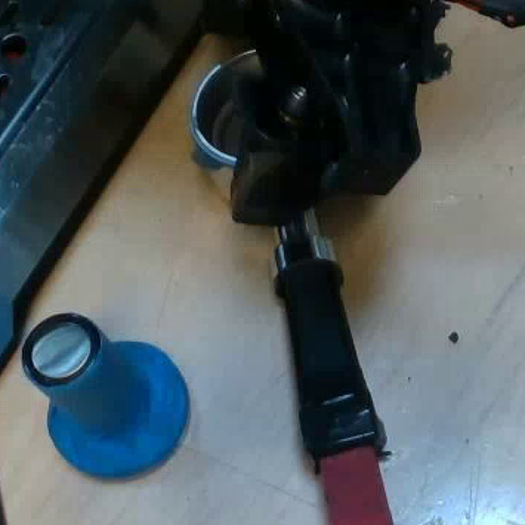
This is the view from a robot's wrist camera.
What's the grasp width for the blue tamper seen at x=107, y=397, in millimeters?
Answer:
~48 mm.
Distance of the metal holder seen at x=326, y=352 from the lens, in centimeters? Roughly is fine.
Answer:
~31 cm.
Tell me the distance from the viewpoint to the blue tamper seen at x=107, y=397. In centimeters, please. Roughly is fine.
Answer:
~29 cm.
